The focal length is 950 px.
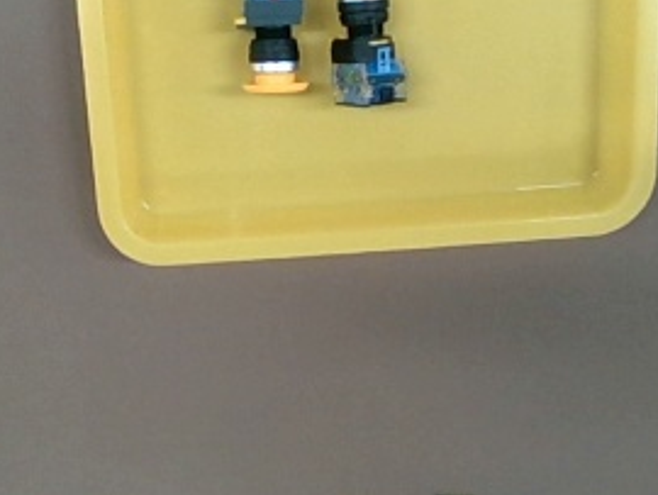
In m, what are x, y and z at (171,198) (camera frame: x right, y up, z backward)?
(-0.098, 0.030, -0.579)

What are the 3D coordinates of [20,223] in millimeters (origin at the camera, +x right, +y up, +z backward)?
(-192, 15, -571)

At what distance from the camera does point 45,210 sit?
570 millimetres

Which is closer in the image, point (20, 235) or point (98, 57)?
point (98, 57)

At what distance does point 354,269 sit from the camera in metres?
0.605

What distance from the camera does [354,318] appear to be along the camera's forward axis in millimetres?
615

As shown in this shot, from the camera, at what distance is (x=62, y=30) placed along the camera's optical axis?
539 mm

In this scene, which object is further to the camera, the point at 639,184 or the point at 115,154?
the point at 639,184

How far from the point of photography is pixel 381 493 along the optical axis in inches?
25.80

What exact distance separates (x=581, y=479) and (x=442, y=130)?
26.1cm

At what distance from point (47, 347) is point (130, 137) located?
15.0cm

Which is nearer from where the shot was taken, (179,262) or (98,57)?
(98,57)

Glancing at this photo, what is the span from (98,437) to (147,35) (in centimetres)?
26.6

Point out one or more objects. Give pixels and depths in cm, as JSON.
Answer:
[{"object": "yellow tray", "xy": [366, 225], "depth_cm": 57.8}]

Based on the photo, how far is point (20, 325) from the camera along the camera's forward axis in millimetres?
591

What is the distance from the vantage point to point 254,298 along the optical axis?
0.603m

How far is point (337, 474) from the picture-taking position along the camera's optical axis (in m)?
0.647

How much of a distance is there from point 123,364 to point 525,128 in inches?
11.58
